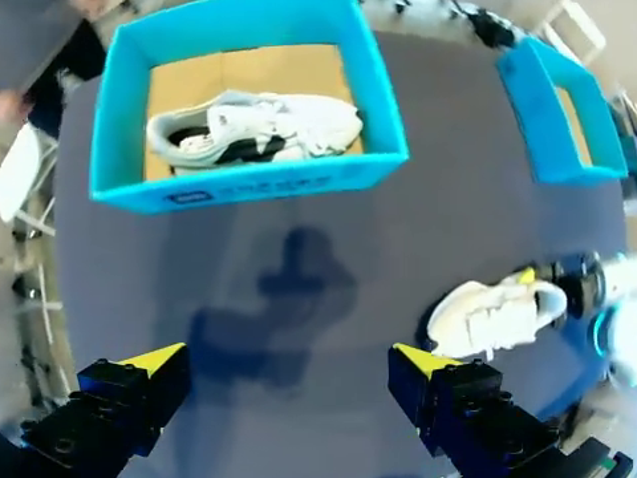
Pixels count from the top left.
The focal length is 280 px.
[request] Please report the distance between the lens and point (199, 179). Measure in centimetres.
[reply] about 26.9 centimetres
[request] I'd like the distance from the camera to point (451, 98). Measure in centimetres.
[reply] about 46.1 centimetres
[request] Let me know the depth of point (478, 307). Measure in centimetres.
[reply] about 38.6 centimetres
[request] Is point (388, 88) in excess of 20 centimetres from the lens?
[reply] yes
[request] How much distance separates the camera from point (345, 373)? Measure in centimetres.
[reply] about 41.2 centimetres
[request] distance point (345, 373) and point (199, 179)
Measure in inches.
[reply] about 14.0 inches
